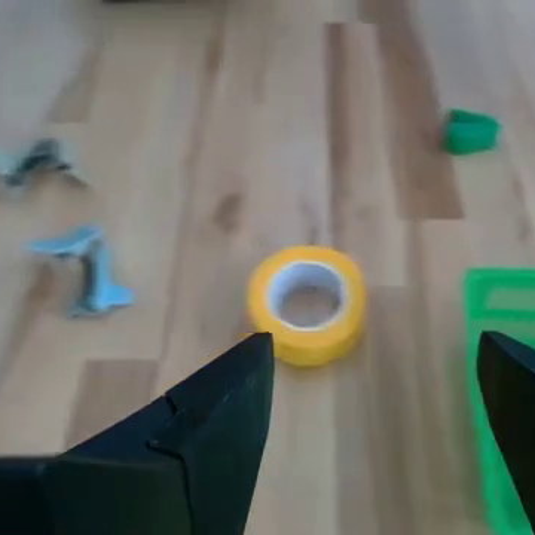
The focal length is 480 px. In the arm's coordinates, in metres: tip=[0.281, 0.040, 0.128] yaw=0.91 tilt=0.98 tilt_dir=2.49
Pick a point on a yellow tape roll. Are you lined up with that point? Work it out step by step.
Yellow tape roll: at (305, 303)
Spot straight below the gripper: (367, 485)
Error right in the picture ~ -0.033 m
Error up in the picture ~ 0.097 m
Picture right, in the arm's axes = (cos(yaw), sin(yaw)) = (cos(0.91), sin(0.91)) = (0.614, 0.790)
Picture up, in the arm's axes = (-sin(yaw), cos(yaw)) = (-0.790, 0.614)
Move = error right * picture right + error up * picture up = -0.033 * (0.614, 0.790) + 0.097 * (-0.790, 0.614) = (-0.097, 0.033) m
Goal = tip + move = (0.281, 0.040) + (-0.097, 0.033) = (0.184, 0.073) m
Distance to move = sqrt((-0.097)**2 + 0.033**2) = 0.102 m
Lined up (within 0.02 m)? 0.102 >= 0.02, so no
